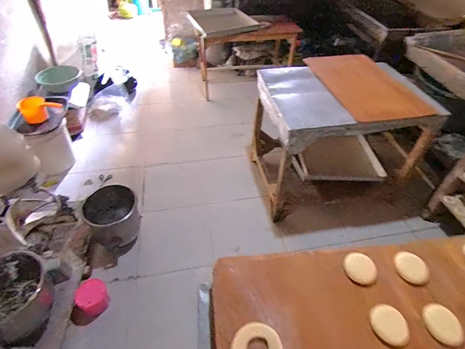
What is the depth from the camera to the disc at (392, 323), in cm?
49.6
